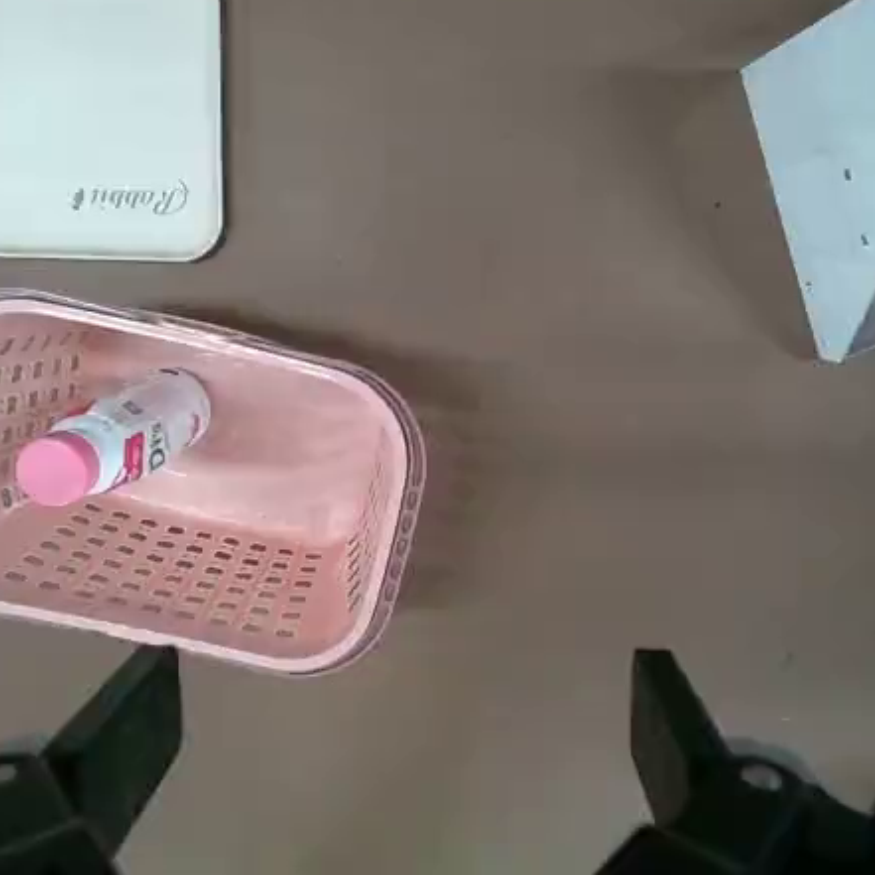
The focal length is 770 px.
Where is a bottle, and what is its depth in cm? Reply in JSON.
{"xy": [133, 429], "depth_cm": 46.4}
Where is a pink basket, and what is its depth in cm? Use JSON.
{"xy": [260, 552], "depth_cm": 60.2}
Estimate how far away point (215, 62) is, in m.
0.566
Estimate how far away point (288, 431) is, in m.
0.612
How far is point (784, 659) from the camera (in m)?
0.672
